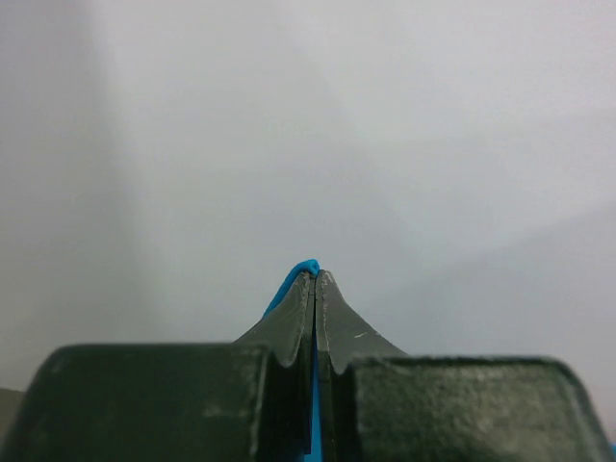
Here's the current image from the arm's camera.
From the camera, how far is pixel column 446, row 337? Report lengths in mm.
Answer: 619 millimetres.
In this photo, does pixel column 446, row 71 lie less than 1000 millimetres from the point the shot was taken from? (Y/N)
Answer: Y.
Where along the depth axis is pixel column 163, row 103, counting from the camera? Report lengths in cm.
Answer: 44.6 centimetres.
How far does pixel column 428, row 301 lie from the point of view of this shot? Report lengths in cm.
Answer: 58.9 centimetres.
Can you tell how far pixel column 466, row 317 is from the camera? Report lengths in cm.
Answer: 60.8 centimetres.
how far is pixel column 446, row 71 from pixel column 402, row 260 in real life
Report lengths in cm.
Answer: 26.0 centimetres.
